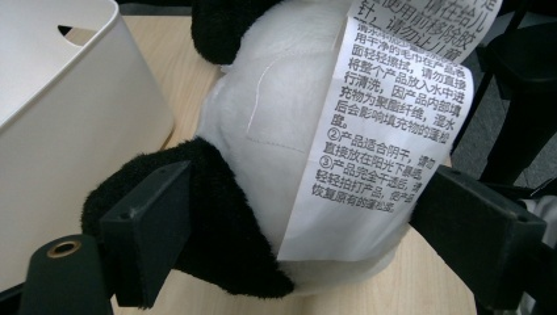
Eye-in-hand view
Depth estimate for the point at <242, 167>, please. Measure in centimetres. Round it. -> 11 cm.
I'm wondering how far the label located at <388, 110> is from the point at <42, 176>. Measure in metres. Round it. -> 0.24 m.
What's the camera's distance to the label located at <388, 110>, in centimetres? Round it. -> 9 cm.
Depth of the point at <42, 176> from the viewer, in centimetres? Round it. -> 20 cm.
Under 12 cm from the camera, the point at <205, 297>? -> No.
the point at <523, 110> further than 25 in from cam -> No.
